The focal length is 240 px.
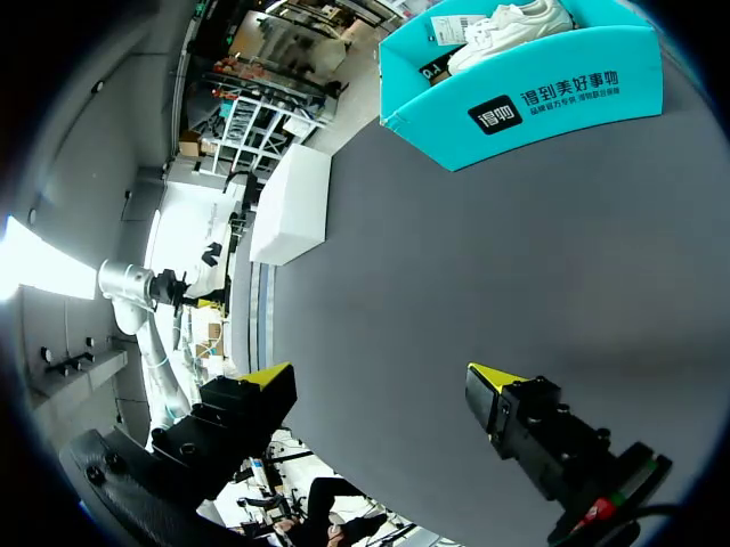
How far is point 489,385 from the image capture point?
86 millimetres

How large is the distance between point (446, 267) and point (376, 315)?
0.17m

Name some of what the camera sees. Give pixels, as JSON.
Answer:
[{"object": "shoebox", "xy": [536, 97]}]

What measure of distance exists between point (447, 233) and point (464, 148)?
0.13m

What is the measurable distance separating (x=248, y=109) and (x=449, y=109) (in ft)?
11.87

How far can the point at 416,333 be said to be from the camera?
383mm

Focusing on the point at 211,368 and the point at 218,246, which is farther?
the point at 211,368

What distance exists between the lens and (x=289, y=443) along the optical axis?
279.9 centimetres

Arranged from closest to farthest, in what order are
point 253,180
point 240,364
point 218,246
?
point 218,246 → point 240,364 → point 253,180

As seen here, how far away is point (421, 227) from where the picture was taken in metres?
0.40

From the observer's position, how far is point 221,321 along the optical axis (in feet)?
11.87

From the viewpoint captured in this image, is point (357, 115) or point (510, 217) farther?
point (357, 115)

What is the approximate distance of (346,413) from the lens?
20.04 inches

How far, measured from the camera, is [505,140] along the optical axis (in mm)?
258

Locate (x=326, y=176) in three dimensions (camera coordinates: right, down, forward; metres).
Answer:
(-0.170, -0.324, 0.680)

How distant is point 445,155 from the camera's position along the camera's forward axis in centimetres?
31.2

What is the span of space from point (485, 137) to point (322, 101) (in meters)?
3.50

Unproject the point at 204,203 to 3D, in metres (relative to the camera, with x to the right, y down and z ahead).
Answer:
(-3.435, -1.499, 3.546)
